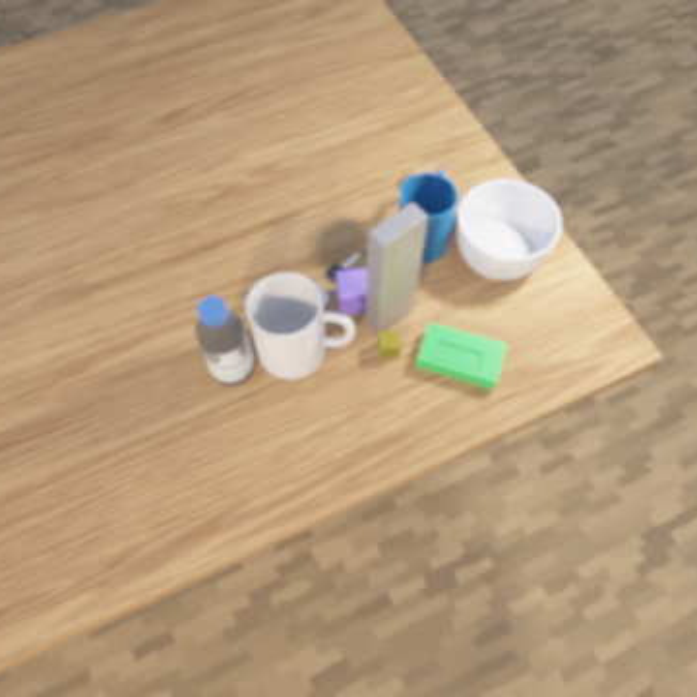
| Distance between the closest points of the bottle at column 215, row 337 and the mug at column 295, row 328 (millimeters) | 7 mm |
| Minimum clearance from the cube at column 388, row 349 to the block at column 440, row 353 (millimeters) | 23 mm |
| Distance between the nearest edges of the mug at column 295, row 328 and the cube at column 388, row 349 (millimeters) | 36 mm |
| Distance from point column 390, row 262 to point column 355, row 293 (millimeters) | 122 mm |
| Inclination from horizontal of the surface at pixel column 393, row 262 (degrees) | 90° |
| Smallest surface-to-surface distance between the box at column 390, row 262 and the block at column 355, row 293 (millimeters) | 10 mm |
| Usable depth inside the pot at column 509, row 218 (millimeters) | 64 mm |
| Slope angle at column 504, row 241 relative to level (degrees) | 0° |
